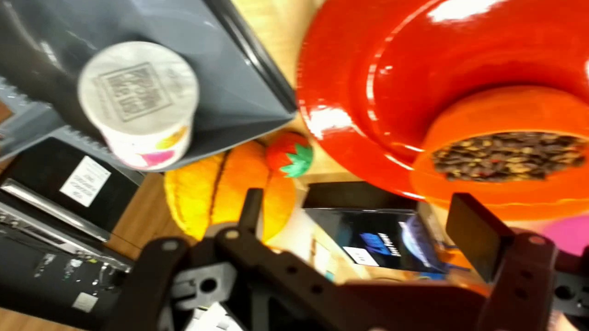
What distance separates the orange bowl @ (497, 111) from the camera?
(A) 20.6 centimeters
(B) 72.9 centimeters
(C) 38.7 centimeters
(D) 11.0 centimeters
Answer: (A) 20.6 centimeters
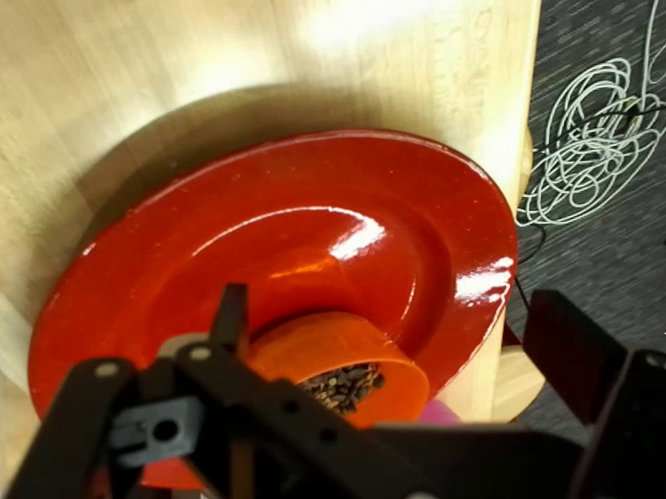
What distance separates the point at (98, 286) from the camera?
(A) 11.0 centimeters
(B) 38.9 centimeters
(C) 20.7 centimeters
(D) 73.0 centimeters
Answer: (C) 20.7 centimeters
